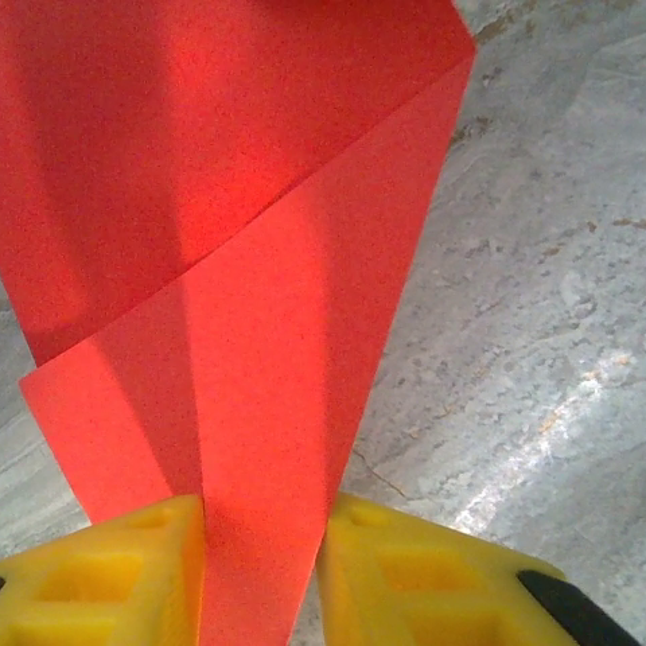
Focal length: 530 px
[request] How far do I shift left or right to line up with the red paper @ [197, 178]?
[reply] 1.2 cm left
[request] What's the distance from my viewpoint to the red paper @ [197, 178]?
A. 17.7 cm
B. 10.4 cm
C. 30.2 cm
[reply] B
